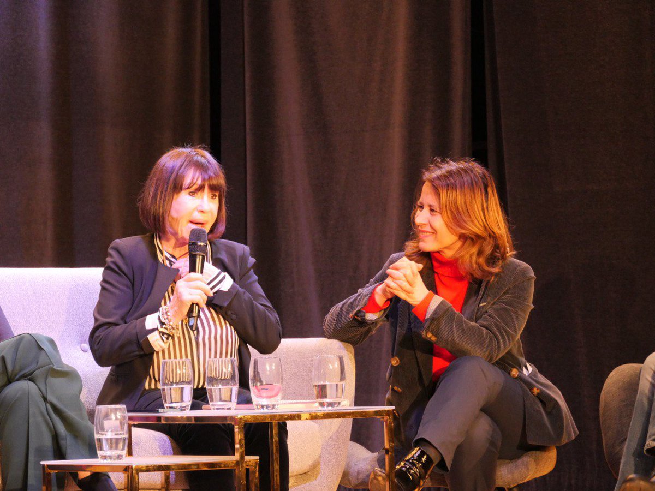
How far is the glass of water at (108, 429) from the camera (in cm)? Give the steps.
Edge pixels: (110, 405), (110, 460)
Actual span ≈ 12.6 cm
Span in the image = 460 − 405 = 55 px
Focal length ≈ 3100 px
Distance from the camera = focal length × actual span / span in the image = 3100 × 12.6 / 55 = 710.2 cm
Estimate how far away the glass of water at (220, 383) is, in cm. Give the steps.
Edge pixels: (221, 357), (222, 409)
Actual span ≈ 12.1 cm
Span in the image = √((222 − 221)² + (409 − 357)²) = 52 px
Distance from the camera = focal length × actual span / span in the image = 3100 × 12.1 / 52 = 721.3 cm
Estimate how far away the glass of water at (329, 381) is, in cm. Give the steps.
Edge pixels: (328, 354), (330, 407)
Actual span ≈ 12.3 cm
Span in the image = √((330 − 328)² + (407 − 354)²) = 53 px
Distance from the camera = focal length × actual span / span in the image = 3100 × 12.3 / 53 = 719.4 cm
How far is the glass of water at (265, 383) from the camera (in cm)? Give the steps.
Edge pixels: (265, 356), (265, 409)
Actual span ≈ 12.4 cm
Span in the image = 409 − 356 = 53 px
Distance from the camera = focal length × actual span / span in the image = 3100 × 12.4 / 53 = 725.3 cm
